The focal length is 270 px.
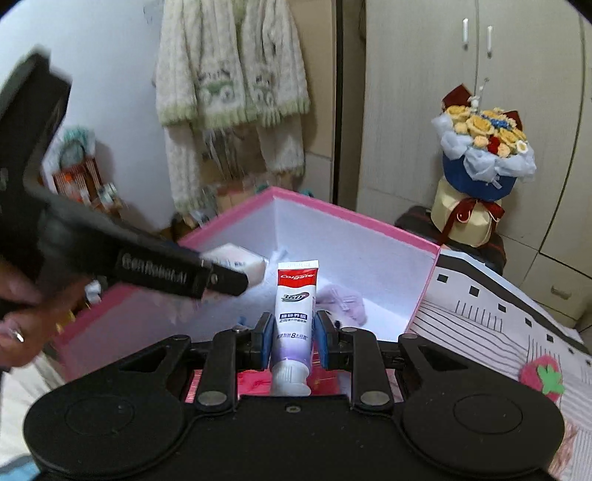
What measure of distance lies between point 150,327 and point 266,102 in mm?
894

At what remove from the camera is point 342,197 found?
1.255m

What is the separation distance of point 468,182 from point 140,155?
143.7 centimetres

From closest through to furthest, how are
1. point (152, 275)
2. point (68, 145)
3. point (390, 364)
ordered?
point (390, 364), point (152, 275), point (68, 145)

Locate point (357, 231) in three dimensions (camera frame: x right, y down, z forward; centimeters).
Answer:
(6.8, -2.5, 28.1)

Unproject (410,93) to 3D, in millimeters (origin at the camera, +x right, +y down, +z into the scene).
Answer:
(362, -500, 684)

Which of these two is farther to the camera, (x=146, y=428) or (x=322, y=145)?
(x=322, y=145)

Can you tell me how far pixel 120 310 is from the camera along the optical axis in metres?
0.207

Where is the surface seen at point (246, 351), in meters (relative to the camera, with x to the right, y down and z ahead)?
(-0.017, 0.036, 0.098)

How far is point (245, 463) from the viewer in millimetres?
39

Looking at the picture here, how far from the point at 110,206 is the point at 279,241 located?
90.1cm

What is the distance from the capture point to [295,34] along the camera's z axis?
2.527ft

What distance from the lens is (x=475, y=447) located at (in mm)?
33

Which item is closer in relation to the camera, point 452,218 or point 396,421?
point 396,421

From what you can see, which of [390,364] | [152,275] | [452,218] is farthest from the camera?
[452,218]

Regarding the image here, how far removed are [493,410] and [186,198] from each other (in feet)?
3.358

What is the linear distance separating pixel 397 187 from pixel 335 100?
1.399 ft

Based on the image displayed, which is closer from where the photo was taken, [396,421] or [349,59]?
[396,421]

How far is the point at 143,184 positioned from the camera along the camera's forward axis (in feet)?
4.301

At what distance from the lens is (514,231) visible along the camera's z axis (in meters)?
0.688

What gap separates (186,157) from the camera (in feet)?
2.809

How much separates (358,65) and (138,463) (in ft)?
4.089

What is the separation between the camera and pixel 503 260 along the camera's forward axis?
620 mm
